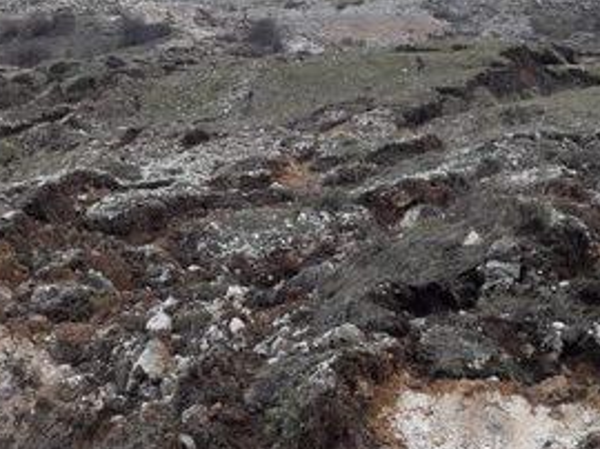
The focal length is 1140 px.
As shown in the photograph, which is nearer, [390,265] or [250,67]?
[390,265]

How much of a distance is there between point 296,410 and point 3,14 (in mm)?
58141

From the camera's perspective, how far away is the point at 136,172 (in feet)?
76.7

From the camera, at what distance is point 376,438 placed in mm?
11599

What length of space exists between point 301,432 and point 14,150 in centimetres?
1785

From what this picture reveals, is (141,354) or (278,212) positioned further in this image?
(278,212)

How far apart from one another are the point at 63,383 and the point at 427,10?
55.0 m

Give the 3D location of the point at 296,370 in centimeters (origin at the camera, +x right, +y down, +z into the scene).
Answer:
(-4, 164, 1285)

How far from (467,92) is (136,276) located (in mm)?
14768

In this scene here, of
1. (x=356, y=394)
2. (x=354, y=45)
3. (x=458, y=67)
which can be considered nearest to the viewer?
(x=356, y=394)

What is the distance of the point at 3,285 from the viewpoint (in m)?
18.0

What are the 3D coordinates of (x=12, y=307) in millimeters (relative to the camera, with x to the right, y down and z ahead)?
(-4429, 1279, 17271)

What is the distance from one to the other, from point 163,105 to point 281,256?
1383cm

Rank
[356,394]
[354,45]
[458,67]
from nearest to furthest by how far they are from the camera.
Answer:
1. [356,394]
2. [458,67]
3. [354,45]

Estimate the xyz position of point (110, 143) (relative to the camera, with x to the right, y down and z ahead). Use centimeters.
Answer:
(-454, -194, 2715)

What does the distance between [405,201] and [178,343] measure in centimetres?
623

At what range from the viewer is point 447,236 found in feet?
53.0

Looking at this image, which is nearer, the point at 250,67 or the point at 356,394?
the point at 356,394

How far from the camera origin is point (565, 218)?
1582 centimetres

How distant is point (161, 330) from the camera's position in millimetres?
15800

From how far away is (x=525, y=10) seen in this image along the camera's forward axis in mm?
67187

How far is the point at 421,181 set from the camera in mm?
20795

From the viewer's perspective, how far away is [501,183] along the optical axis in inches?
762
